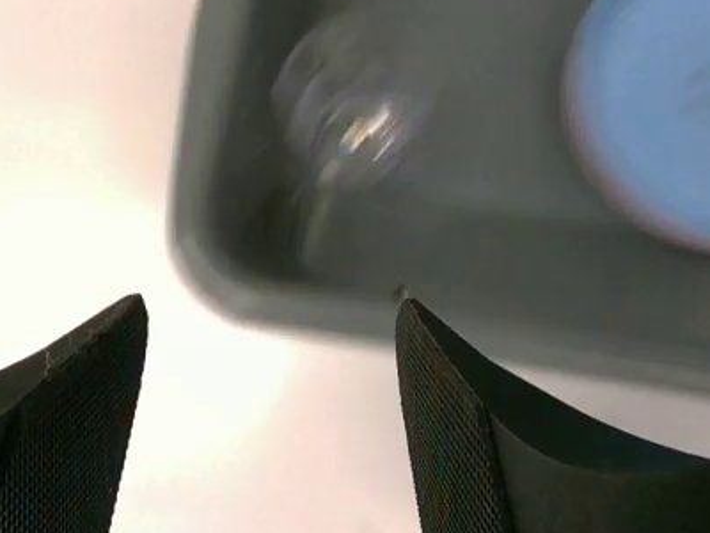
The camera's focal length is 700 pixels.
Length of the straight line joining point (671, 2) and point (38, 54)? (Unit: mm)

about 430 mm

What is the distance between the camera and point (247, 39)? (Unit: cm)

about 32.5 cm

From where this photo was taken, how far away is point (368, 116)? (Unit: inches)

about 18.1 in

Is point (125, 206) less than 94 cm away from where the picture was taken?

yes

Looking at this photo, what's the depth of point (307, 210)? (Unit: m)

about 0.454 m

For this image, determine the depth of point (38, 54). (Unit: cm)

about 46.9 cm

